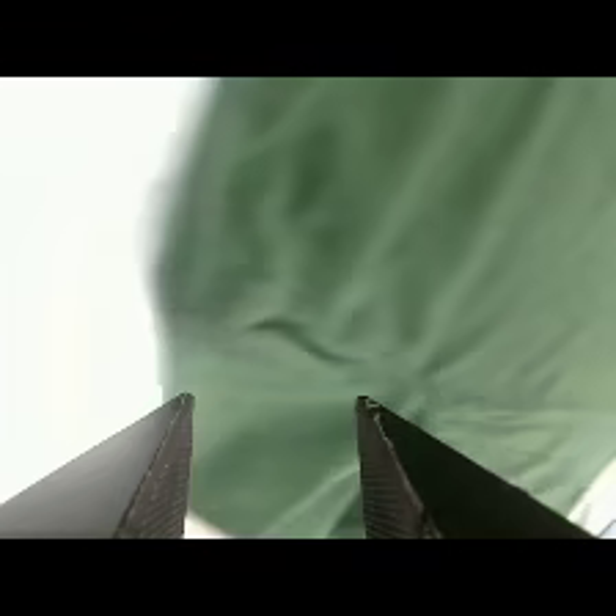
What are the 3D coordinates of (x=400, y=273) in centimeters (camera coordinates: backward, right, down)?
(-25.8, 4.4, -1.8)

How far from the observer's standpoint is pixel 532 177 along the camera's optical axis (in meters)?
0.269

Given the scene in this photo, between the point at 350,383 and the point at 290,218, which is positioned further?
the point at 350,383

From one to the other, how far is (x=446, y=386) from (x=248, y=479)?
4.59 inches

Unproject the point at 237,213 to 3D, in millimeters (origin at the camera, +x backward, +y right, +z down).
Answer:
(-193, -14, -31)

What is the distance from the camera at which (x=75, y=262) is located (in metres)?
0.173

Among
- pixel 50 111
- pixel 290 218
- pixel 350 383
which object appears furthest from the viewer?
pixel 350 383

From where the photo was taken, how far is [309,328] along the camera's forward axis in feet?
0.811

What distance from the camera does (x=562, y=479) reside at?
57.7 centimetres

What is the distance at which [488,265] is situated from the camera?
291mm

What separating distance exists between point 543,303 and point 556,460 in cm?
24.1

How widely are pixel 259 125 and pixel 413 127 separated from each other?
0.060m

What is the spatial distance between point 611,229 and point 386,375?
145 millimetres

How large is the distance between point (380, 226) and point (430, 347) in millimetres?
92

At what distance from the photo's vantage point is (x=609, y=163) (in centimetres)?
29.7

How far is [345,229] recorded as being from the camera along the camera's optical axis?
224 mm

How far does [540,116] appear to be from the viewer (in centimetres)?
24.9

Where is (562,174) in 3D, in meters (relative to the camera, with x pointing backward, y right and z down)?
(-0.281, 0.117, -0.061)

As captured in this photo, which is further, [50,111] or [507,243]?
[507,243]

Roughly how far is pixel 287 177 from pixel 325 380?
10.6 centimetres

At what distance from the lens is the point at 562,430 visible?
0.492 meters

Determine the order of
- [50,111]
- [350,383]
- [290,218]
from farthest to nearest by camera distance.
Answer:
1. [350,383]
2. [290,218]
3. [50,111]

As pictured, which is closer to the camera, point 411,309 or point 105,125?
point 105,125
